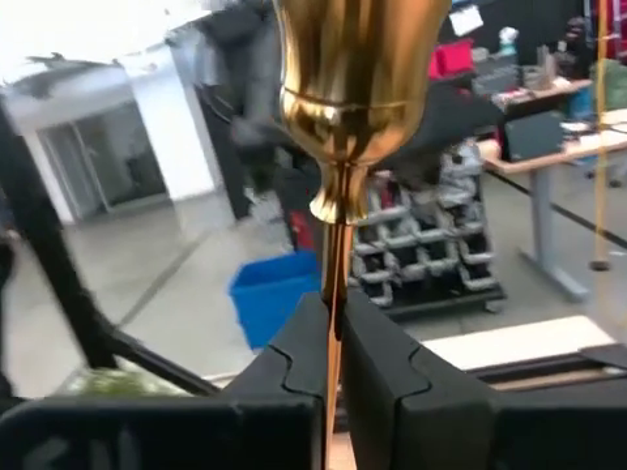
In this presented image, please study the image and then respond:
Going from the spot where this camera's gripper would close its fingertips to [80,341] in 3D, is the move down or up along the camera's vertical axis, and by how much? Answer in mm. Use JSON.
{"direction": "down", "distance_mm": 133}

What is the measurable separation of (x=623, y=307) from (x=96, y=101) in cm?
527.2

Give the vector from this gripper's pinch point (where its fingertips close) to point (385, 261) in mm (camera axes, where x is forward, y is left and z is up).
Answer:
(2231, -386, -127)

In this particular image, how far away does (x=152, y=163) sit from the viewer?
519.7cm

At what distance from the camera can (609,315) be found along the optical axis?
212.4cm

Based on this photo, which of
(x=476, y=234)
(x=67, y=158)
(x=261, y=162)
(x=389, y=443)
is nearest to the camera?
(x=389, y=443)

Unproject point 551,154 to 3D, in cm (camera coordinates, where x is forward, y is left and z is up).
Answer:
(209.4, -113.3, 38.3)

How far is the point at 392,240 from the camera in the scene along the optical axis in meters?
2.29

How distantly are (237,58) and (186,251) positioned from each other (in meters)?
4.67

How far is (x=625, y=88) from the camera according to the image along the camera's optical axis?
132.80 inches

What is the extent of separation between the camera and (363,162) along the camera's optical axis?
8.7cm

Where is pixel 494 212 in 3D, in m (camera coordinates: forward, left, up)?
(3.655, -1.508, 0.191)

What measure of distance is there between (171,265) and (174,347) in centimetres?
184.9

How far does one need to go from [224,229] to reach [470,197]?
3.55 m

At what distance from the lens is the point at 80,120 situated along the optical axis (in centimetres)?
484.7

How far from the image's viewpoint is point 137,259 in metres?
4.89

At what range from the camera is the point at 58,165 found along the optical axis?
4.89 m

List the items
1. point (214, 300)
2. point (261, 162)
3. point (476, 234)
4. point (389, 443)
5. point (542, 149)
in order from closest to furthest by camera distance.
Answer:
point (389, 443) < point (261, 162) < point (542, 149) < point (476, 234) < point (214, 300)

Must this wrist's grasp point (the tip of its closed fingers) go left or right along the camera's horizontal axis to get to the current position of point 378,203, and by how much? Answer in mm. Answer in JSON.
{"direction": "right", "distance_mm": 335}

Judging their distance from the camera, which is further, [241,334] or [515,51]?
[515,51]

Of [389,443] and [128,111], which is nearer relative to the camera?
[389,443]

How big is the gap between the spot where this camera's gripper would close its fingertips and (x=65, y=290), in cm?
58.1

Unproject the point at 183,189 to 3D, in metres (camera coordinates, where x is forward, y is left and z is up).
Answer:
(5.353, 1.675, 0.578)

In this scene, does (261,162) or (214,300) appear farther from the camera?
(214,300)

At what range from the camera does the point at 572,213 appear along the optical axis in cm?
333.0

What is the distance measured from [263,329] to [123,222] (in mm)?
3872

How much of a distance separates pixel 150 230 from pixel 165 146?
108.2 cm
